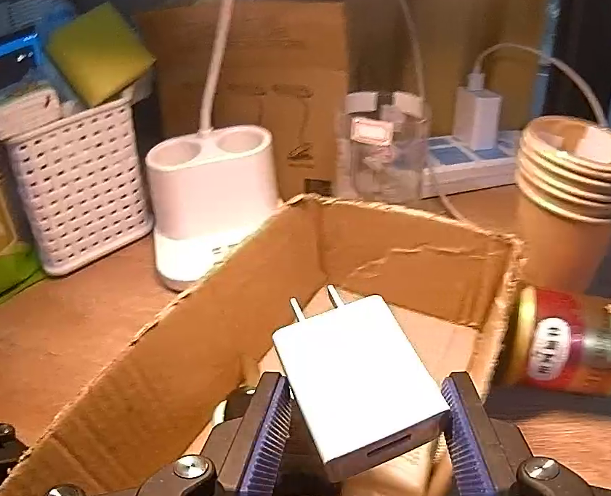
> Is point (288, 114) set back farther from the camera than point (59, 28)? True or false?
True.
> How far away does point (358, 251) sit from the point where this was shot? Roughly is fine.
Somewhere near 264 millimetres.
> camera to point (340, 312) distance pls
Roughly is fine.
Somewhere near 129 millimetres.
